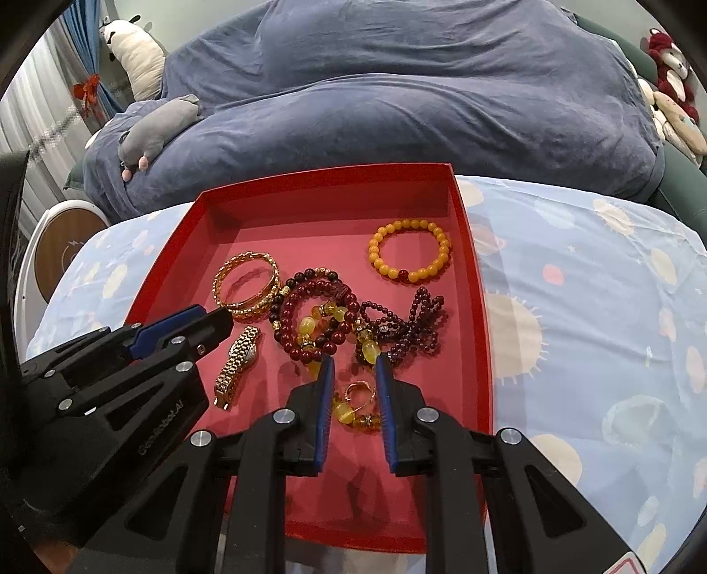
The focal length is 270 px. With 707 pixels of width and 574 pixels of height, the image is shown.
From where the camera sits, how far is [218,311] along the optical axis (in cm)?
13.9

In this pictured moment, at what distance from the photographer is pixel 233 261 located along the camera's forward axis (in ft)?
0.739

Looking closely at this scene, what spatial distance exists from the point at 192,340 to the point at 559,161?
822 mm

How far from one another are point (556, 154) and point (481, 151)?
221mm

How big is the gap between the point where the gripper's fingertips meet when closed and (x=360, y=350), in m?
0.034

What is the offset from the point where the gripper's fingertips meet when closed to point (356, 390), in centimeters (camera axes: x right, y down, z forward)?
(0.0, 1.9, 2.6)

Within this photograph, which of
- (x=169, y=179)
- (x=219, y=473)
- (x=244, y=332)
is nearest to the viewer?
(x=219, y=473)

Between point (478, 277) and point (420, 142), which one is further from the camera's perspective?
point (420, 142)

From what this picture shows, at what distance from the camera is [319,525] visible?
0.364ft

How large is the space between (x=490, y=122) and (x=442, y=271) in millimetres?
586

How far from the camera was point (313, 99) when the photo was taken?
64.2 cm

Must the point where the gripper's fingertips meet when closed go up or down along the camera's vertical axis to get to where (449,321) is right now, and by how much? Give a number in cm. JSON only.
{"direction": "up", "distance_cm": 2.1}

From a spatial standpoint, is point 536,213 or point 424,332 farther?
point 536,213

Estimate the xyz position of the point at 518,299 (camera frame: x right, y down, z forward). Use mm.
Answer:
(114, 2, 168)

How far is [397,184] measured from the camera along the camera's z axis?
0.209 meters

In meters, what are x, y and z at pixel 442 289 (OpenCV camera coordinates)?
(0.061, -0.005, 0.183)

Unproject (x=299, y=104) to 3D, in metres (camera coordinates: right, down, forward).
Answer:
(-0.162, -0.564, 0.645)

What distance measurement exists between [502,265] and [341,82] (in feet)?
2.868

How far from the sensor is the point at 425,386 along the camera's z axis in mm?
149

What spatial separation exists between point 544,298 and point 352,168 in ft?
0.587

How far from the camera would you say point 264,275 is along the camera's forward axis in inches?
8.64

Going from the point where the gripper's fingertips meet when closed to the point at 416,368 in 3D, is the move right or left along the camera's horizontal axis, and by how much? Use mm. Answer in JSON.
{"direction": "right", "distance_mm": 35}

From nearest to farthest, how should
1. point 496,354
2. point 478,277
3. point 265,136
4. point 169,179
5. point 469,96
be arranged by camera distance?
point 478,277 < point 496,354 < point 469,96 < point 265,136 < point 169,179

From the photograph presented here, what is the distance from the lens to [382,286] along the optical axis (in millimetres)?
194

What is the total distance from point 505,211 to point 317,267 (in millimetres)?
178

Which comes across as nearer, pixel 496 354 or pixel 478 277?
pixel 478 277

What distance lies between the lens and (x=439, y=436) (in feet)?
0.223
